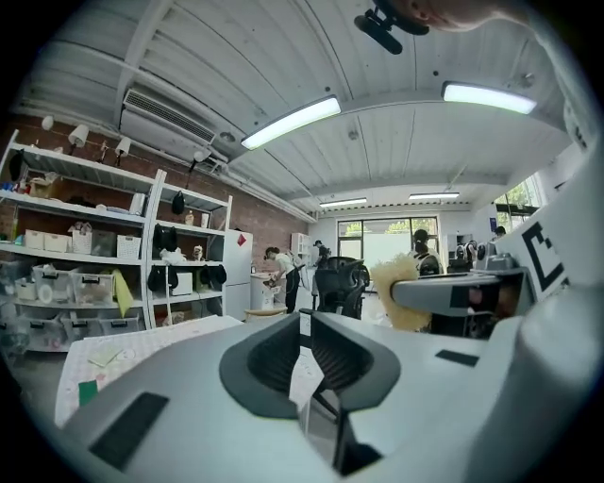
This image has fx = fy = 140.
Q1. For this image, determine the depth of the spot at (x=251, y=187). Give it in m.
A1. 2.73

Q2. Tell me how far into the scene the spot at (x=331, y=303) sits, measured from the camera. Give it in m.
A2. 1.42

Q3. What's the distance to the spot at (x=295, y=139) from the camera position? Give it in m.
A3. 1.87

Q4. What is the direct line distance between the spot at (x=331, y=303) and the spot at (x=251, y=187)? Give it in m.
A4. 2.59

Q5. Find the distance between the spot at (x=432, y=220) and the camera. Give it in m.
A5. 3.64

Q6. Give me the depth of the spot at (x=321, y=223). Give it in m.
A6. 5.21

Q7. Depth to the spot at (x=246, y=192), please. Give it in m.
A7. 3.00

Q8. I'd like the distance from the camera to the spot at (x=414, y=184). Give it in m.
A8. 2.36

